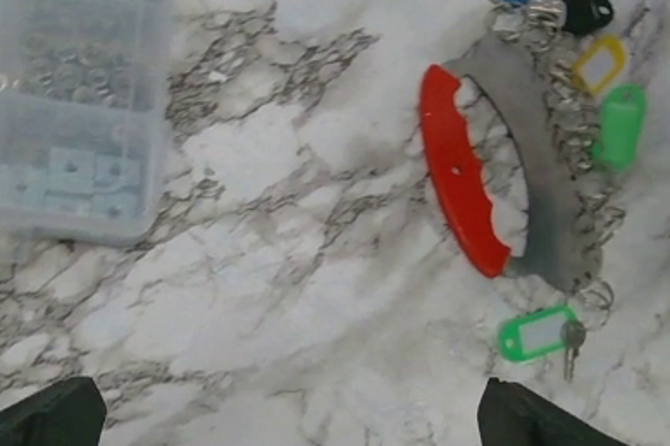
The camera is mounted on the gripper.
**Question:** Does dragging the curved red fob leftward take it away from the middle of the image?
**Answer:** no

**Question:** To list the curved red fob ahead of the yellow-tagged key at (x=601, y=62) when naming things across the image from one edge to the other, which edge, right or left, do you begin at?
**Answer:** left

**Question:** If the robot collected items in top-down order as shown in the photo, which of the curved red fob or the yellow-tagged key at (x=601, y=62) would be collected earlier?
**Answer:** the yellow-tagged key

